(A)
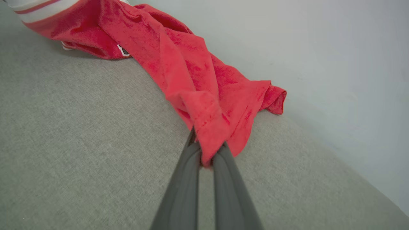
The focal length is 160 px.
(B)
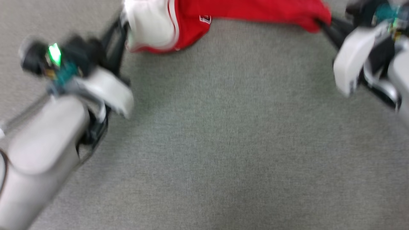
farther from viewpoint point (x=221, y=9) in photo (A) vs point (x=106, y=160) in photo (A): Point (x=221, y=9) in photo (A).
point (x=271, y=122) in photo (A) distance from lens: 247 mm.
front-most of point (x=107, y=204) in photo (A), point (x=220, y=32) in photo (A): Point (x=107, y=204) in photo (A).
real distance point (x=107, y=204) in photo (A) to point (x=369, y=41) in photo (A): 429 mm.
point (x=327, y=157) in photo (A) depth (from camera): 243 mm.
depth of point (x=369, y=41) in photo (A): 248 mm.
